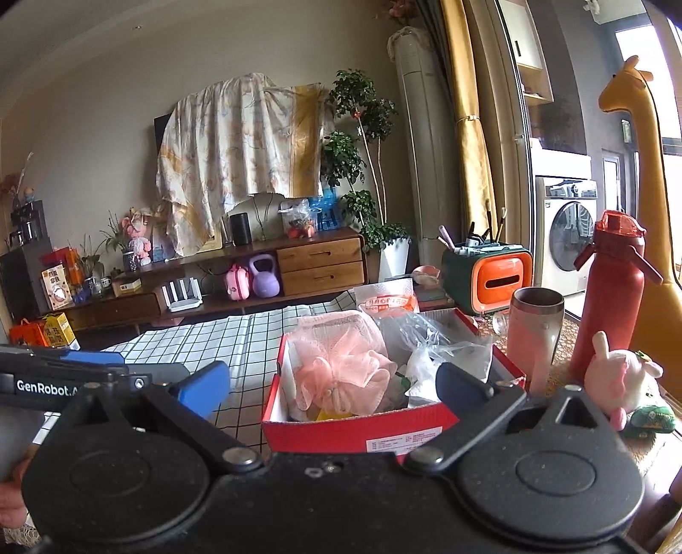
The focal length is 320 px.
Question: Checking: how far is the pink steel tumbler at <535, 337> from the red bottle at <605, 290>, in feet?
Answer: About 0.4 ft.

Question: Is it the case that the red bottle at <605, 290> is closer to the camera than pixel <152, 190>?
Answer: Yep

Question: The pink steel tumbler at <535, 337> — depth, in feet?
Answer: Its depth is about 1.2 ft.

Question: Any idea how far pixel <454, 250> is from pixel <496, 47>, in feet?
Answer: 5.0 ft

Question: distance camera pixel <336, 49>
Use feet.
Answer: 5.5 ft, roughly.

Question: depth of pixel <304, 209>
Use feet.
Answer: 6.0 ft or so.

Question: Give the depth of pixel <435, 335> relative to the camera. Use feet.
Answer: I'd estimate 1.3 ft.

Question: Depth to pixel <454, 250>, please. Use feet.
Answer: Pixel <454, 250> sits about 2.1 ft away.

